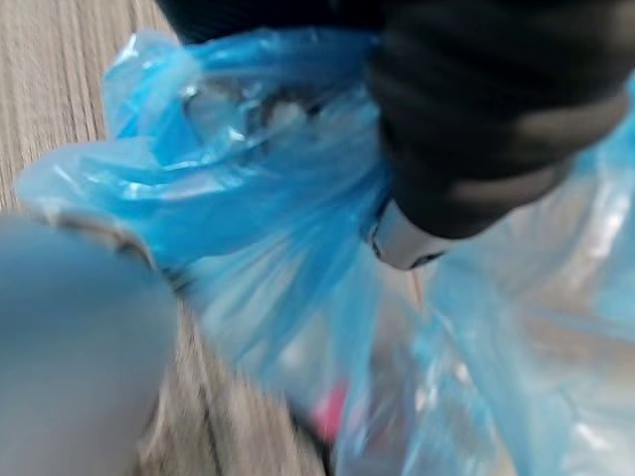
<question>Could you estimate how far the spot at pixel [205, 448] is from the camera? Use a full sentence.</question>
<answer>From the lens, the spot at pixel [205, 448] is about 56.0 cm away.</answer>
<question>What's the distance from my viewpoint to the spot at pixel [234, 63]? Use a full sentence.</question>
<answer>The spot at pixel [234, 63] sits 7.6 cm from the camera.</answer>
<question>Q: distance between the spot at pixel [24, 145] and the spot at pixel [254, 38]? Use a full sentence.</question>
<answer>The 3D distance between the spot at pixel [24, 145] and the spot at pixel [254, 38] comes to 62.5 cm.</answer>
